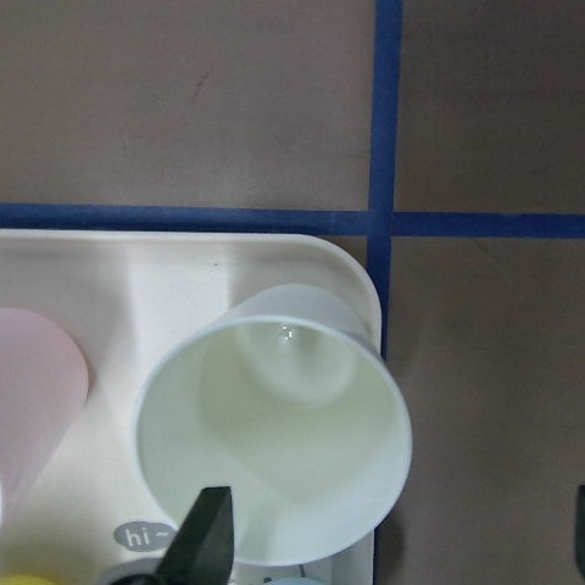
**Question:** Teleop check — nudging the hand 0.08 m forward, would it still be short of the pink cup?
**Answer:** No.

**Question:** Say whether the arm needs to shift left or right to align with the pink cup. Tell me briefly.
**Answer:** Left!

**Question:** Seen from my wrist camera, is the pink cup above or below my line, and how far? Tell me briefly.
**Answer:** Go 0.030 m up.

